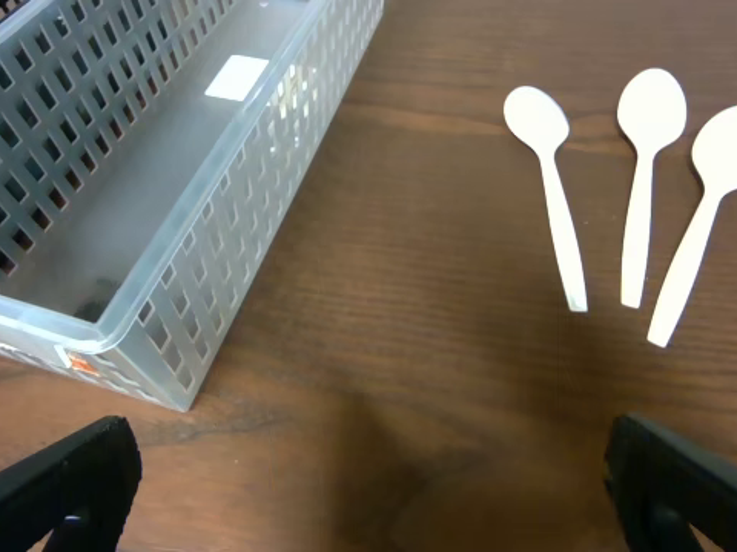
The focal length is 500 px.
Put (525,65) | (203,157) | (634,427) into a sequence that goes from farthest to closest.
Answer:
(525,65) → (203,157) → (634,427)

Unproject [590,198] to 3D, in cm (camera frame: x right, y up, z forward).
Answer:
(11.9, 4.2, 26.7)

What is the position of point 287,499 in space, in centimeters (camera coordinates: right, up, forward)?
(-3.0, -8.4, 18.6)

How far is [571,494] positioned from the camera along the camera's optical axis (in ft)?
0.611

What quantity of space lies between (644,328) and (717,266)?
5.8 centimetres

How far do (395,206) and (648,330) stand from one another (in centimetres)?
13.4

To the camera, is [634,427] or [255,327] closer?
[634,427]

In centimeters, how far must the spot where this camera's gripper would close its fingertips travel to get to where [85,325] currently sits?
8.4

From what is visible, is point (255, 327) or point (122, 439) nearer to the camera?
point (122, 439)

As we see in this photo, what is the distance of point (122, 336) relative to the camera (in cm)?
13.3

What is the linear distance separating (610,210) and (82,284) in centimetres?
27.0

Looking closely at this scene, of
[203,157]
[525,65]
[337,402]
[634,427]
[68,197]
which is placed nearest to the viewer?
[634,427]

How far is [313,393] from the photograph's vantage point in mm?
208

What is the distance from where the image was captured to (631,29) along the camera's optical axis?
35.7cm

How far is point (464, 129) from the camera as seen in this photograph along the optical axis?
298mm

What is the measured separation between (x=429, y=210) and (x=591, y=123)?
12.5cm

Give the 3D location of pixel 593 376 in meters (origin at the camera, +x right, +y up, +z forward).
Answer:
(0.096, -0.043, 0.212)

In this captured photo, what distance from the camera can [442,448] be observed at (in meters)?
0.196

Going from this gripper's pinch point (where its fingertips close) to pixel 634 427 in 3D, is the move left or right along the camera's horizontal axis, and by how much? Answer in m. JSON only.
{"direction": "right", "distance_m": 0.048}

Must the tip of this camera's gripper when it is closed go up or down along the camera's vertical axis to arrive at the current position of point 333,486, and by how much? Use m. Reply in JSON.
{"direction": "down", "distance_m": 0.046}

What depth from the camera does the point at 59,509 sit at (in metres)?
0.073

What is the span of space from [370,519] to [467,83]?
264 millimetres

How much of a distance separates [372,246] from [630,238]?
13.1 centimetres

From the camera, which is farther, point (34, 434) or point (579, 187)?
point (579, 187)

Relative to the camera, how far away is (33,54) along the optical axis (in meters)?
0.225

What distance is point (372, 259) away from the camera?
24.6 centimetres

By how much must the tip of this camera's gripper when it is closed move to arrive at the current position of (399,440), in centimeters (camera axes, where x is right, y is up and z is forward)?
(1.4, -3.1, 10.3)
